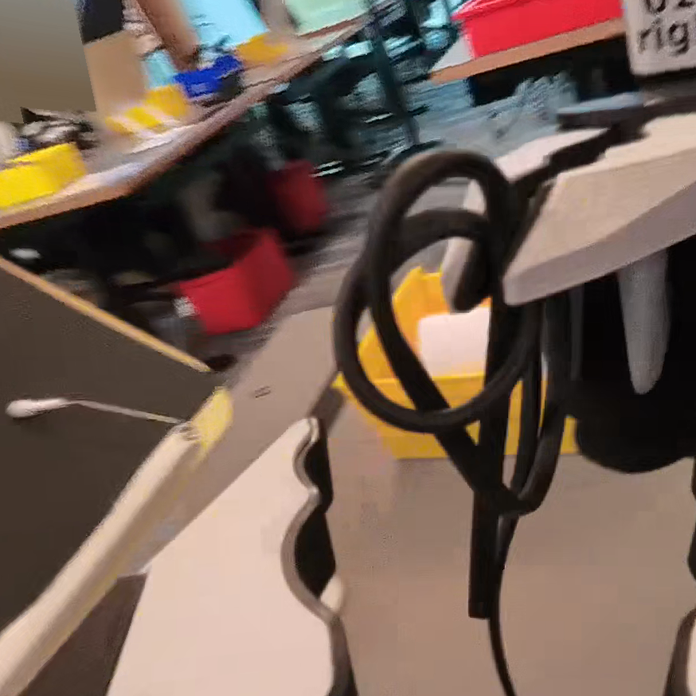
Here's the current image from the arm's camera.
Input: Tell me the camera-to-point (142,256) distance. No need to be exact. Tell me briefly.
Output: 10ft, roughly.
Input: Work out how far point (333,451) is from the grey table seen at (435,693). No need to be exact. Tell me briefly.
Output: Looks like 1ft.
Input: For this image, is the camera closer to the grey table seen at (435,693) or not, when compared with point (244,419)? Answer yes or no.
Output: yes
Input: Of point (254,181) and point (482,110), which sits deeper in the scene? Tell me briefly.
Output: I'd go with point (482,110).
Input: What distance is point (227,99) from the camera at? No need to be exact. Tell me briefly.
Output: I'd estimate 10ft.
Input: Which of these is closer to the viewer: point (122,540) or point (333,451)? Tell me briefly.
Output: Point (122,540) is closer.
